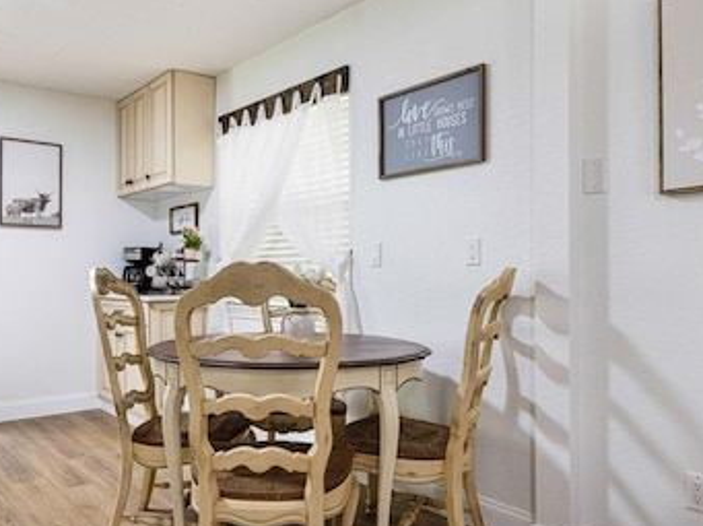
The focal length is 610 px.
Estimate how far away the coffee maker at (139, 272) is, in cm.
485.7
